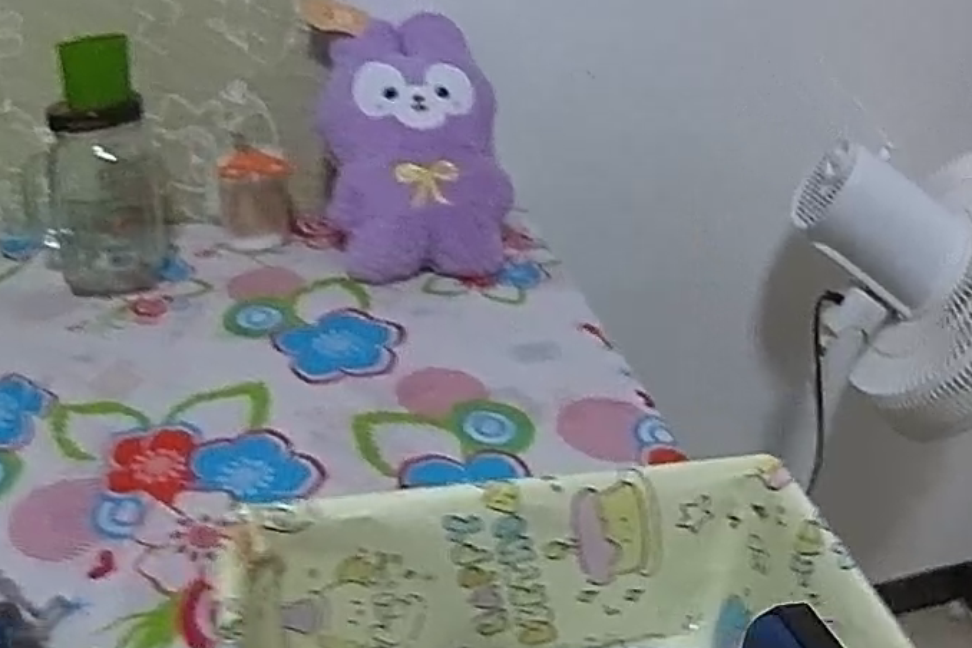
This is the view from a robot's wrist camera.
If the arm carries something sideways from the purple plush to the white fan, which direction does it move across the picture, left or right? right
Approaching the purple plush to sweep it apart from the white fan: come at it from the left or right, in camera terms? right
